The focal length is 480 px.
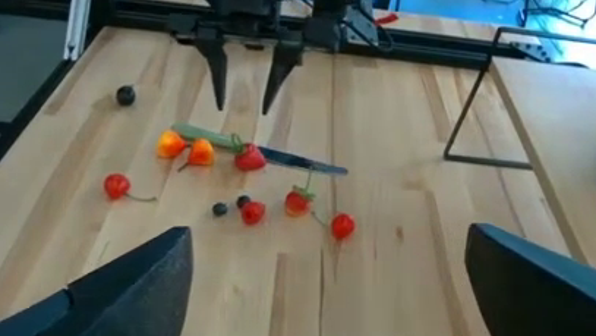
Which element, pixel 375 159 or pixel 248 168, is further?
pixel 375 159

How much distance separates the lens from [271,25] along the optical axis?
0.50 m

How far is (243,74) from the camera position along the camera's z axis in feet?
2.29

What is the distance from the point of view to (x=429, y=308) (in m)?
0.44

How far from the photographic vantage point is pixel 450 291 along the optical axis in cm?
46.0

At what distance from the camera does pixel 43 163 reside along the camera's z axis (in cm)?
52.5

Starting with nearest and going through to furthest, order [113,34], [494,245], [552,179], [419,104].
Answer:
[494,245] → [552,179] → [419,104] → [113,34]

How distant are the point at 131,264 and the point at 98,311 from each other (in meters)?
0.02

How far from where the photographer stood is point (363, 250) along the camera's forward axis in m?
0.48

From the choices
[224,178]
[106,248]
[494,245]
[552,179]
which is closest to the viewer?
[494,245]

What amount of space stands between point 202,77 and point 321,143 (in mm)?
209

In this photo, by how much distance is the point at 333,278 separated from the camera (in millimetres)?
457

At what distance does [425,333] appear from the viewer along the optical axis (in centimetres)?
42.3

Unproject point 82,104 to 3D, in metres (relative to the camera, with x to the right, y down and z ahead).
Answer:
(-0.275, -0.080, 0.606)

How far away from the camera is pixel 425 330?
16.76 inches

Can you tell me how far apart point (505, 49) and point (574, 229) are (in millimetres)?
555

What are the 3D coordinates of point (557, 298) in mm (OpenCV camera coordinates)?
(44, 22, 80)

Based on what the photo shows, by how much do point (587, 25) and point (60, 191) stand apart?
10.755 ft

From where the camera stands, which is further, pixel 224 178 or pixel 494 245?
pixel 224 178

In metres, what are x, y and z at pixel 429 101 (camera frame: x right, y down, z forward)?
(0.192, -0.096, 0.697)

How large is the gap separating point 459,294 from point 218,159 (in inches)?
11.76

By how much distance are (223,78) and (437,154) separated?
285 millimetres

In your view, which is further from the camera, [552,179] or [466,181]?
[466,181]
